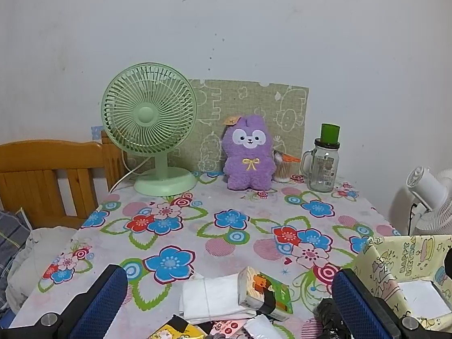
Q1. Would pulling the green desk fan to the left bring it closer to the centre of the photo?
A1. no

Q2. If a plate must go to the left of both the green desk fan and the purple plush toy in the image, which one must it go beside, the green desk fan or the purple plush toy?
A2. the green desk fan

